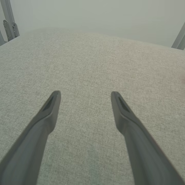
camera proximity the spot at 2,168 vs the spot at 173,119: the spot at 2,168
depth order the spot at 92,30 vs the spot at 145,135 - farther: the spot at 92,30
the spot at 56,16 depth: 69.0 cm
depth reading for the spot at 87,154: 15.3 cm
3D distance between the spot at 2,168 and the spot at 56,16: 81.2 cm
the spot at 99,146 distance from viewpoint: 15.9 cm
